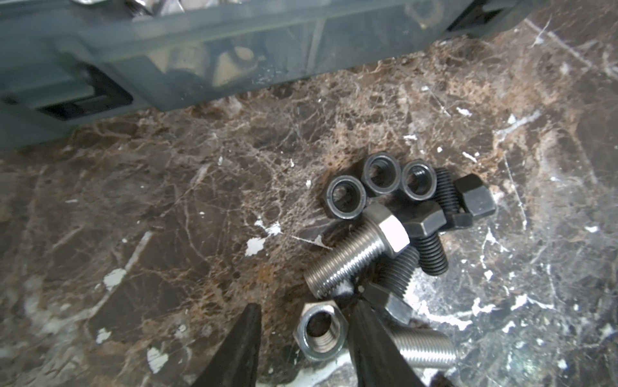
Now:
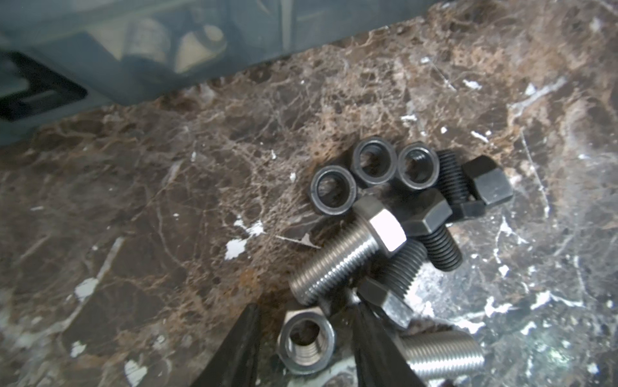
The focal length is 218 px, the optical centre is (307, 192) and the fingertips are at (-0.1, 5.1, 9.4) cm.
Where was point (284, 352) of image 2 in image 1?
[301, 341]
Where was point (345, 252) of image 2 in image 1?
[356, 251]
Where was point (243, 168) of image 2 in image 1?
[264, 173]
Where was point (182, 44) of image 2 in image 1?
[219, 62]
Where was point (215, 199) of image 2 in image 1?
[238, 200]
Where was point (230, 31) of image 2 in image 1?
[261, 53]
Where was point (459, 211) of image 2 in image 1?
[451, 221]
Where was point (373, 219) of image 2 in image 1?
[382, 223]
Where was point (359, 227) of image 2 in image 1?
[368, 230]
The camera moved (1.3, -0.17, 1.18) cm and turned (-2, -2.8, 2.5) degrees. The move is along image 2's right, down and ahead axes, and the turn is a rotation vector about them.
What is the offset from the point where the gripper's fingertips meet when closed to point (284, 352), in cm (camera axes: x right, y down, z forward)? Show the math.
Same point in image 1: (301, 341)
Lens distortion: small
Corrected for the turn = (301, 341) rotated by (2, 2.8, -2.5) degrees = (318, 330)
Shift in x = 318 - 284 = 34 px
Pixels from centre = 318 - 307 = 11 px
Depth = (focal length * move right - pixels from centre * move ahead) / shift = (218 * 1.3 - 11 * 1.18) / 34 = (283.4 - 12.98) / 34 = 270.42 / 34 = 8.0 cm
Right of the camera ≈ -0.8 cm
Down from the camera ≈ 5.5 cm
From the fingertips = (right, down, depth) - fingertips = (-0.8, 5.5, 8.0) - (-0.1, 5.1, 9.4) = (-0.7, 0.4, -1.4) cm
Between the fingers? yes
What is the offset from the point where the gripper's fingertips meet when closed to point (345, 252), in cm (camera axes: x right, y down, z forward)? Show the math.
Same point in image 1: (356, 251)
Lens distortion: small
Corrected for the turn = (356, 251) rotated by (2, 2.8, -2.5) degrees = (369, 241)
Shift in x = 369 - 345 = 24 px
Pixels from centre = 369 - 307 = 62 px
Depth = (focal length * move right - pixels from centre * move ahead) / shift = (218 * 1.3 - 62 * 1.18) / 24 = (283.4 - 73.16) / 24 = 210.24 / 24 = 8.8 cm
Right of the camera ≈ 1.5 cm
Down from the camera ≈ 2.2 cm
From the fingertips = (right, down, depth) - fingertips = (1.5, 2.2, 8.8) - (-0.1, 5.1, 9.4) = (1.6, -2.9, -0.6) cm
Between the fingers? no
